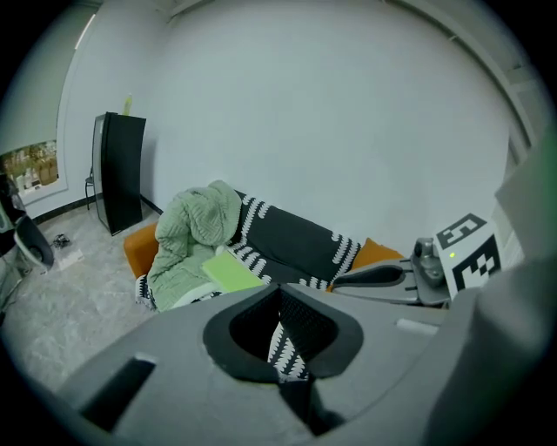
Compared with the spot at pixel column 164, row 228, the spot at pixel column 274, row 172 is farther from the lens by 13 inches.
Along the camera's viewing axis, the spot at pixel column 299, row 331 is 3 inches out.
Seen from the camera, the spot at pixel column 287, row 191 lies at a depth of 30 inches.
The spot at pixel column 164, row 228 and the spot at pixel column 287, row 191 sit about 25 inches from each other.
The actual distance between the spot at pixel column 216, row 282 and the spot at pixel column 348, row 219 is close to 30 inches.
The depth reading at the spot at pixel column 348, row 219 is 29 inches.
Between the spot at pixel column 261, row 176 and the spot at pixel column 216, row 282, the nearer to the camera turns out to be the spot at pixel column 216, row 282.
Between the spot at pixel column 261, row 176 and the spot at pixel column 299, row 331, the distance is 32 inches.
